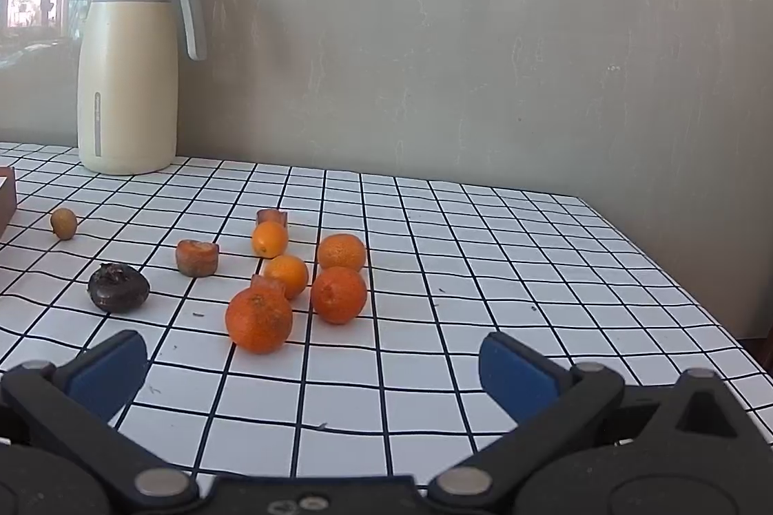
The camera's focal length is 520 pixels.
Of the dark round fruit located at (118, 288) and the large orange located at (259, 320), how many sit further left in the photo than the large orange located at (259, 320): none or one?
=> one
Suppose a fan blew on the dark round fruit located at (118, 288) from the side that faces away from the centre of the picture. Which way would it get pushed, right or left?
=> right
